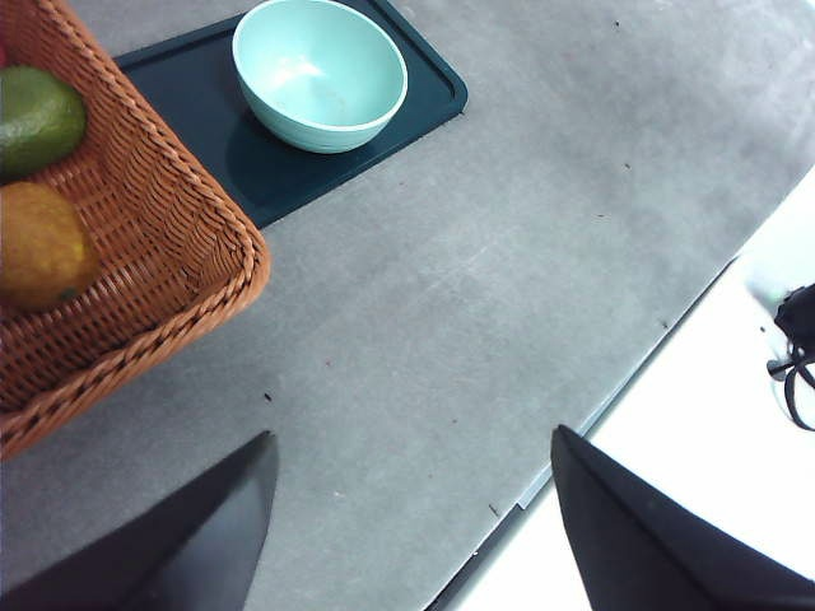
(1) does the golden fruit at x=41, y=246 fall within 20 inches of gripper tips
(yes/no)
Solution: yes
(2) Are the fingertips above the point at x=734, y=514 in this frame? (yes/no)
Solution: yes
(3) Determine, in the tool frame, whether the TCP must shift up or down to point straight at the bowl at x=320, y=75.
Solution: up
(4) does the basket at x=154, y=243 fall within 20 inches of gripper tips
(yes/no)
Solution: yes
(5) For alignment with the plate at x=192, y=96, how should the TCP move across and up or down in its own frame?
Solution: 6.5 inches to the left, 2.6 inches up
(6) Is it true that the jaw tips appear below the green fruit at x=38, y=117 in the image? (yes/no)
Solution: yes
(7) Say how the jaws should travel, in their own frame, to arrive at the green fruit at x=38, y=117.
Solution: 8.4 inches to the left, 2.2 inches up, 9.2 inches forward
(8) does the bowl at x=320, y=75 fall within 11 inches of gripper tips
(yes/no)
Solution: no
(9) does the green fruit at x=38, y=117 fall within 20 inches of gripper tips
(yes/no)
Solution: yes
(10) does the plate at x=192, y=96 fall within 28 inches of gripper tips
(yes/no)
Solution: yes
